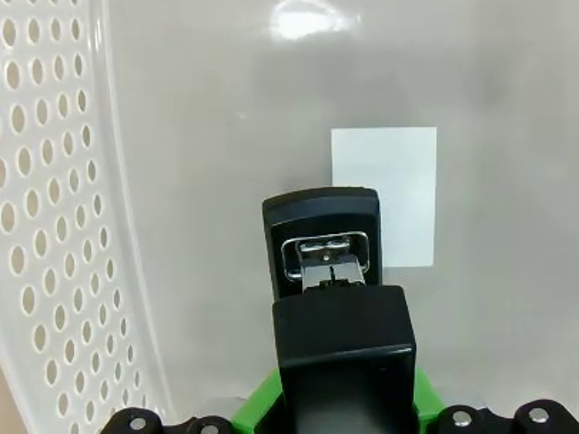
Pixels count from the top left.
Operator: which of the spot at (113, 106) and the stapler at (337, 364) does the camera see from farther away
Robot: the spot at (113, 106)
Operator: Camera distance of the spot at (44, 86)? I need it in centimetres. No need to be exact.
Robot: 14 cm
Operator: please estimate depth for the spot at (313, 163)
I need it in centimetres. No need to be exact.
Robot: 17 cm
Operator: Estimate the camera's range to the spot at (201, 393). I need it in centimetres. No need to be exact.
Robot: 21 cm
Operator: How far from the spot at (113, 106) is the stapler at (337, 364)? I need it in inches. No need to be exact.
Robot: 5 in
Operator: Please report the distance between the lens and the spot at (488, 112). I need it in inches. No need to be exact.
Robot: 6 in
